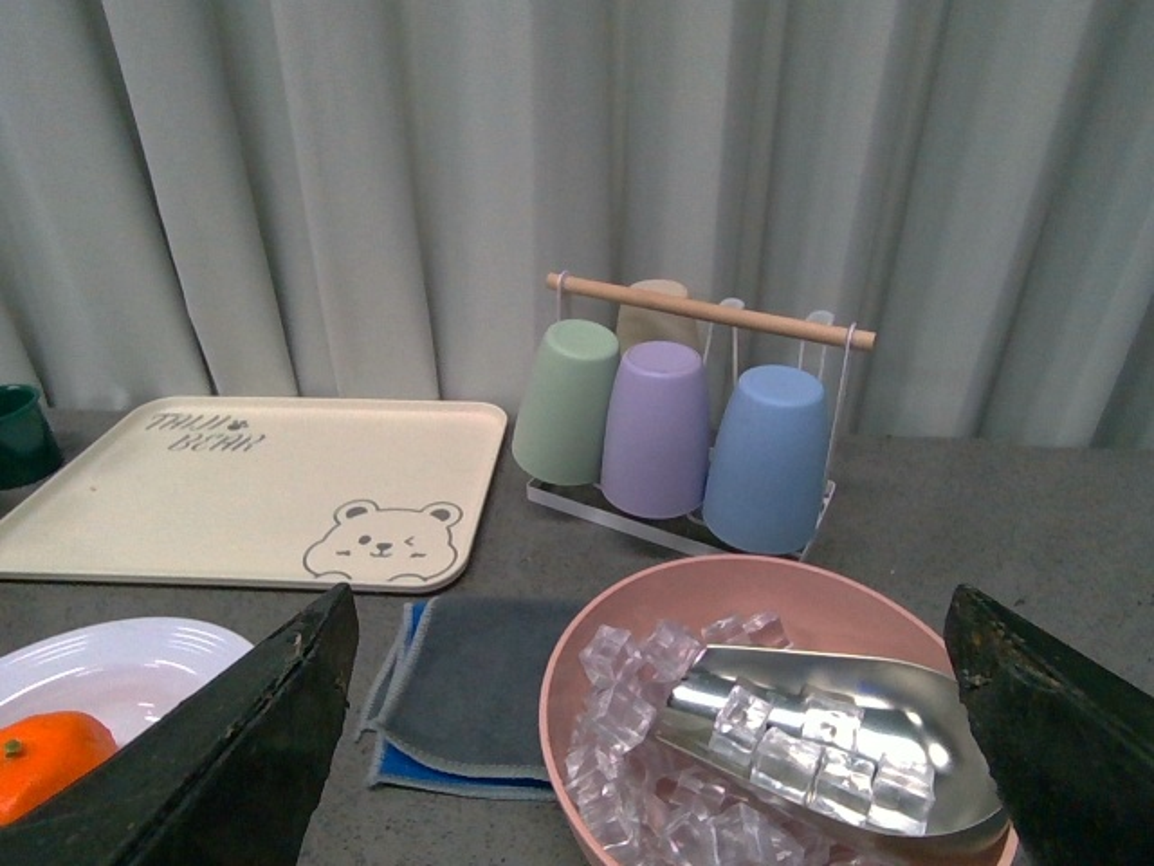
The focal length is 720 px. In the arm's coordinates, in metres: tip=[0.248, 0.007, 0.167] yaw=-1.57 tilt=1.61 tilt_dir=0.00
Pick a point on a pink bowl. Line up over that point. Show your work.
Pink bowl: at (832, 614)
Going straight down, the gripper lands: below the picture
Offset right in the picture: about 0.122 m
Offset up in the picture: about 0.220 m
Picture right, in the arm's axes = (cos(yaw), sin(yaw)) = (cos(-1.57), sin(-1.57)) = (0.001, -1.000)
Picture up, in the arm's axes = (-sin(yaw), cos(yaw)) = (1.000, 0.001)
Move = offset right * picture right + offset up * picture up = 0.122 * (0.001, -1.000) + 0.220 * (1.000, 0.001) = (0.220, -0.122) m
Goal = tip + move = (0.248, 0.007) + (0.220, -0.122) = (0.468, -0.115) m
Distance to move = sqrt(0.220^2 + (-0.122)^2) = 0.252 m
Lined up before the move (within 0.02 m)? 0.252 >= 0.02, so no
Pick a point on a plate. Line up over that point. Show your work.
Plate: at (121, 672)
Going straight down, the gripper lands: below the picture
Offset right in the picture: about -0.290 m
Offset up in the picture: about 0.235 m
Picture right, in the arm's axes = (cos(yaw), sin(yaw)) = (cos(-1.57), sin(-1.57)) = (0.001, -1.000)
Picture up, in the arm's axes = (-sin(yaw), cos(yaw)) = (1.000, 0.001)
Move = offset right * picture right + offset up * picture up = -0.290 * (0.001, -1.000) + 0.235 * (1.000, 0.001) = (0.235, 0.290) m
Goal = tip + move = (0.248, 0.007) + (0.235, 0.290) = (0.483, 0.297) m
Distance to move = sqrt(0.235^2 + 0.290^2) = 0.373 m
Lined up before the move (within 0.02 m)? 0.373 >= 0.02, so no
